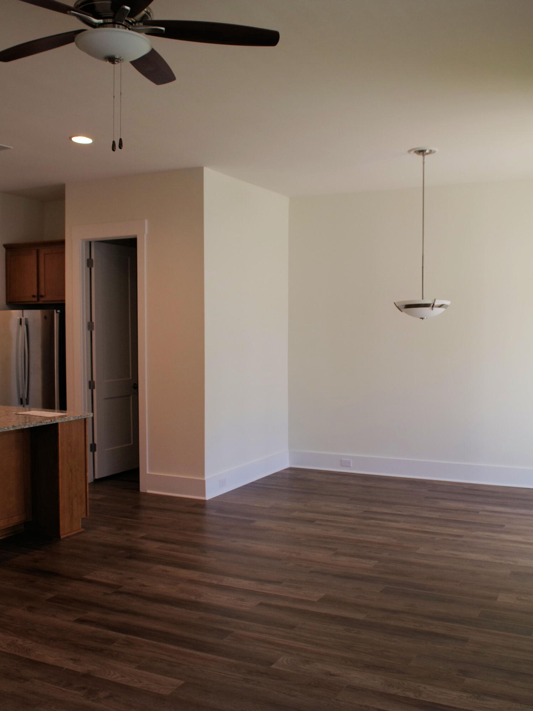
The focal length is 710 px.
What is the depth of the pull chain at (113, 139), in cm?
275.4
